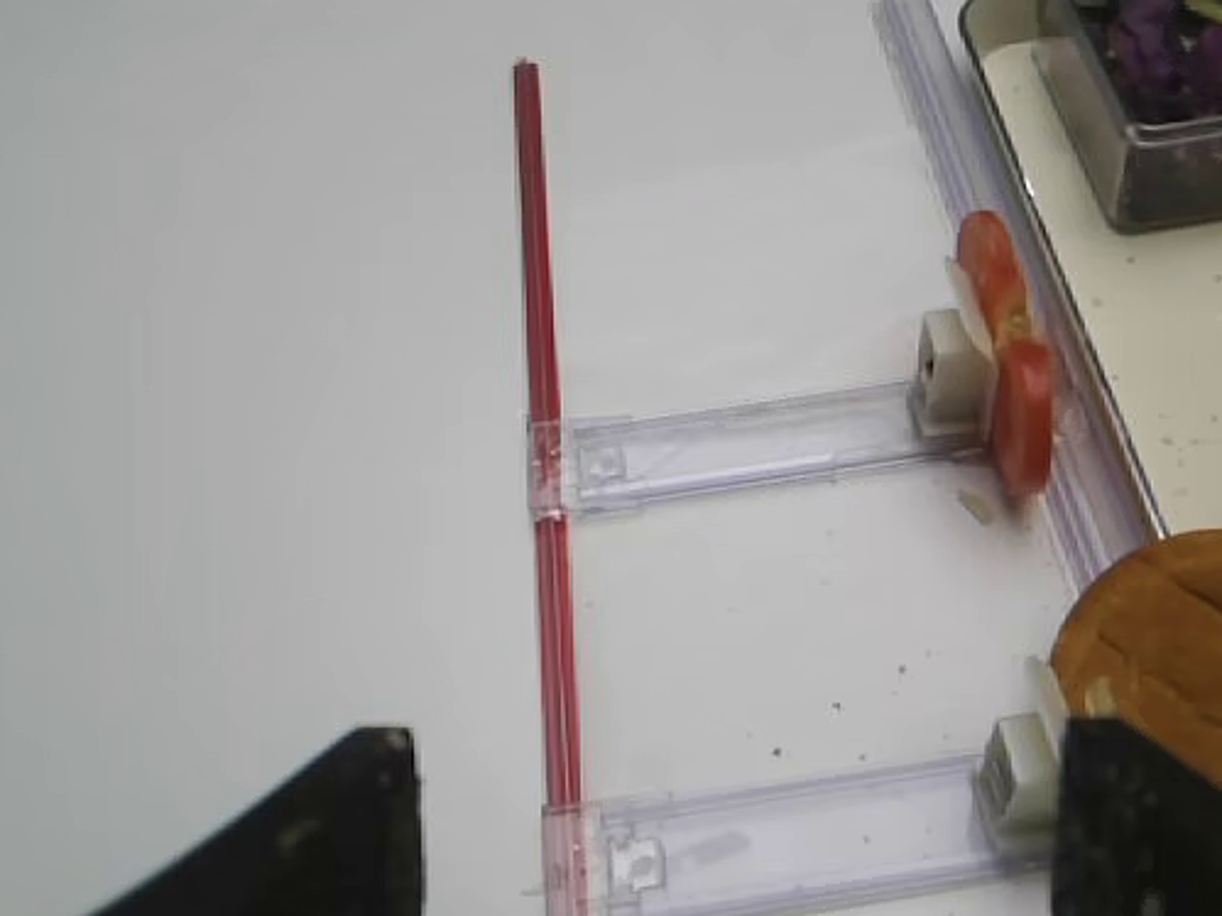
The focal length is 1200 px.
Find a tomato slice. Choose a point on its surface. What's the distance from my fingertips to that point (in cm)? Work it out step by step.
Where the fingertips would meet: at (739, 806), depth: about 12.1 cm
Tomato slice: at (1024, 402), depth: about 34.5 cm
Forward = object depth - fingertip depth = 34.5 - 12.1 = 22.4 cm
Right of the fingertips: about 8.4 cm
Down from the fingertips: about -6.4 cm
Total distance = sqrt(forward^2 + right^2 + down^2) = sqrt(22.4^2 + 8.4^2 + (-6.4)^2) = 24.8 cm
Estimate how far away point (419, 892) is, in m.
0.121
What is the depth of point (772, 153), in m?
0.491
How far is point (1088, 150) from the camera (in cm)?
46.3
